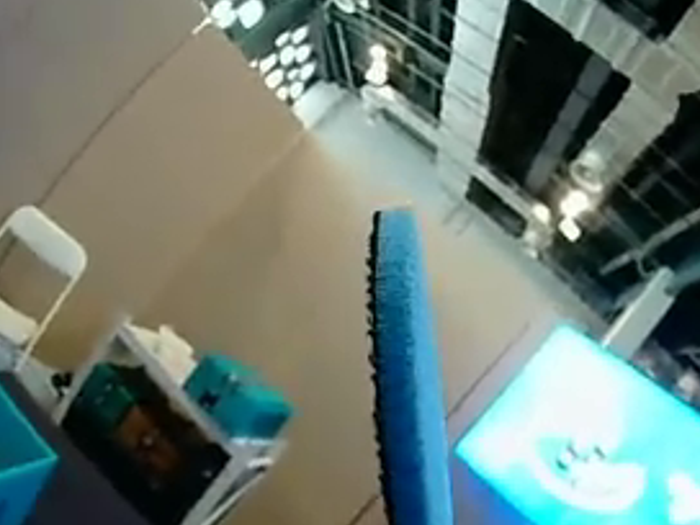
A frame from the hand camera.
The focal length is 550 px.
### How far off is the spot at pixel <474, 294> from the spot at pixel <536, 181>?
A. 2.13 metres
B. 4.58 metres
B

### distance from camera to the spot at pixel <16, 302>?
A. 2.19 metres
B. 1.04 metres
A

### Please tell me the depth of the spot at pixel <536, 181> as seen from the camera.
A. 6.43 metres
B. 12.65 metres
A

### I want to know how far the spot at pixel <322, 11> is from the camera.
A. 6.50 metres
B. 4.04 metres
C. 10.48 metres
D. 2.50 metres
A

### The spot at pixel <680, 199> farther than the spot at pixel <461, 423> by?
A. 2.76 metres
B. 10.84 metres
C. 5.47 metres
A

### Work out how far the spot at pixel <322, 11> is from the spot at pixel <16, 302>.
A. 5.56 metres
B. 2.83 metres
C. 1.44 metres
A

